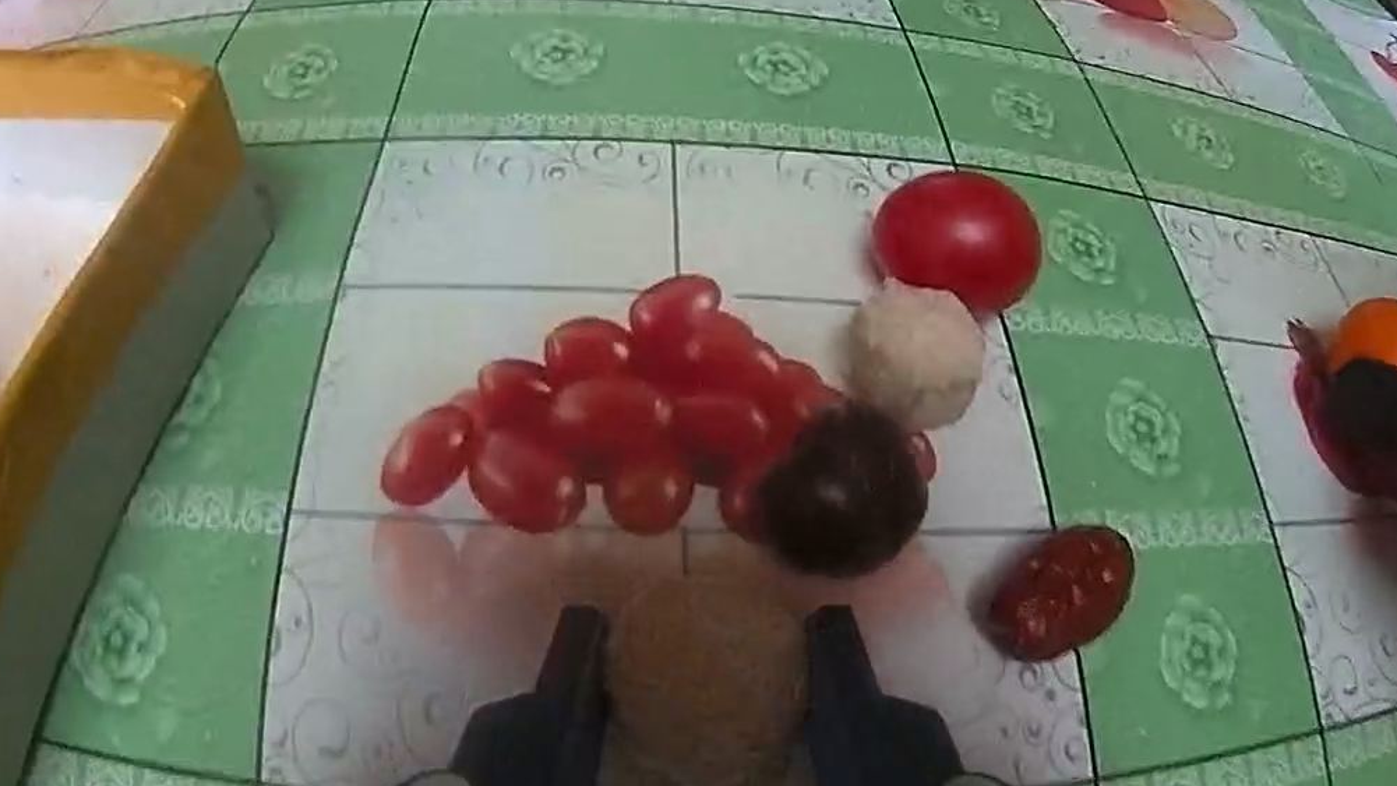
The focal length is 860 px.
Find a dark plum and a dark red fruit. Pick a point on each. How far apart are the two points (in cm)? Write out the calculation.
Dark plum: at (842, 490), depth ≈ 12.7 cm
Dark red fruit: at (1061, 591), depth ≈ 12.7 cm
Offset across the image ≈ 4.0 cm
Depth offset = 12.7 - 12.7 = 0.0 cm
Total distance = sqrt(offset across the image^2 + depth offset^2) = sqrt(4.0^2 + 0.0^2) = 4.0 cm
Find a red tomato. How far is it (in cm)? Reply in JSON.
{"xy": [956, 242], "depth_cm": 15.1}
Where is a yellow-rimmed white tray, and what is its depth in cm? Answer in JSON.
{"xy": [60, 344], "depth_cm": 10.0}
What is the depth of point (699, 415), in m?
0.152
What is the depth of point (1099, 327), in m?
0.176
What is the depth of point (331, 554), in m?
0.131
